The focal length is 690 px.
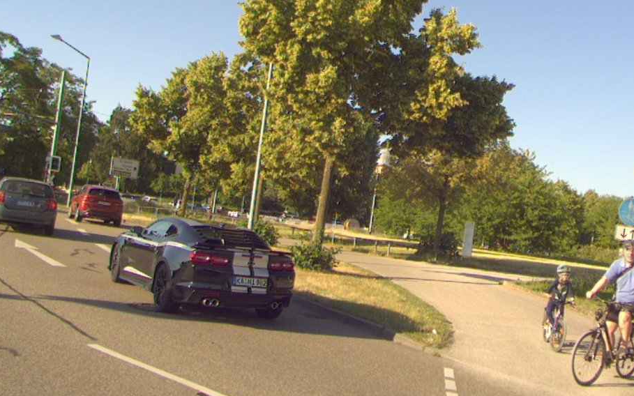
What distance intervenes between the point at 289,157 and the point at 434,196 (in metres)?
12.0

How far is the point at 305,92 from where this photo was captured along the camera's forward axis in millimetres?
16942

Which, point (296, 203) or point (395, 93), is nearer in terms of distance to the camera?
point (395, 93)

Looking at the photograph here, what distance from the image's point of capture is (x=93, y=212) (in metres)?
29.1

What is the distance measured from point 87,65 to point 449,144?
112ft

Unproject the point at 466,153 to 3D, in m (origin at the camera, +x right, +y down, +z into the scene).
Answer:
(4.10, -1.16, 18.57)

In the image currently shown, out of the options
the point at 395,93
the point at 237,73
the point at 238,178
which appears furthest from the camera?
the point at 238,178

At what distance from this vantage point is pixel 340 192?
40.9 meters

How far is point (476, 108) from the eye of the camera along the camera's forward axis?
19.6 metres

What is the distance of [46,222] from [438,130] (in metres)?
10.9

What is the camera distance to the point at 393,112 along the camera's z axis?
709 inches

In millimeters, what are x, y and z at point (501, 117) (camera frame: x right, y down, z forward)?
(5062, -2117, 18540)

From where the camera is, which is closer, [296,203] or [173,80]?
[173,80]

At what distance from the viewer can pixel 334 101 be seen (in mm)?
16656

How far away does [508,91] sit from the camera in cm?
1870

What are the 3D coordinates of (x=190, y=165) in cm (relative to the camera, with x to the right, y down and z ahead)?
(-679, -168, 3826)

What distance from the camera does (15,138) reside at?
229 ft

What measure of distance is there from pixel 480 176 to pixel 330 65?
16765 millimetres

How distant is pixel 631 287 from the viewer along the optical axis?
29.6ft

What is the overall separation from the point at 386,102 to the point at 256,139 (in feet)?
28.9

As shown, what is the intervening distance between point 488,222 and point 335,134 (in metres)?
47.7

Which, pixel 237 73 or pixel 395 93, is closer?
pixel 395 93

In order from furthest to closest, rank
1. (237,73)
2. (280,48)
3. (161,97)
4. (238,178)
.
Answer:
1. (161,97)
2. (238,178)
3. (237,73)
4. (280,48)
